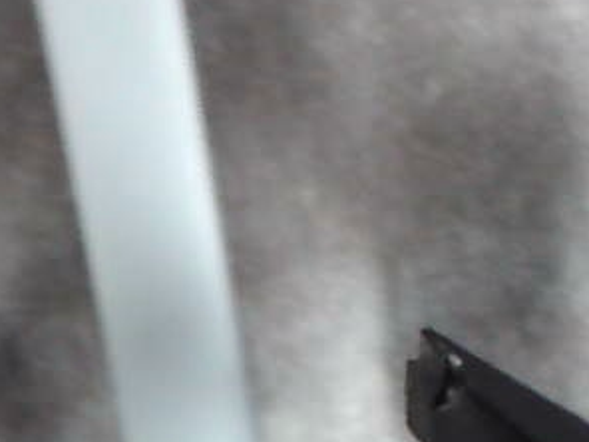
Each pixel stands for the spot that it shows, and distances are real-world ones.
[request] Determine the distance from the spot at (235, 225) to the spot at (265, 383).
[reply] The segment joining the spot at (235, 225) and the spot at (265, 383) has a length of 1.0 inches.
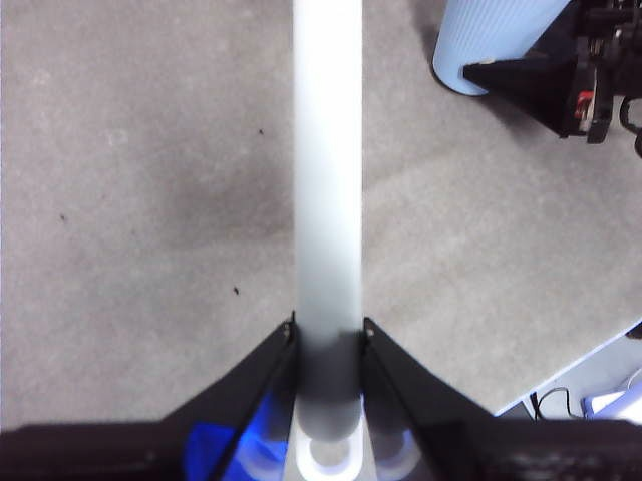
[request] Determine the distance from the spot at (4, 331) to the spot at (522, 220).
[reply] The segment joining the spot at (4, 331) and the spot at (522, 220) has a length of 14.1 inches.
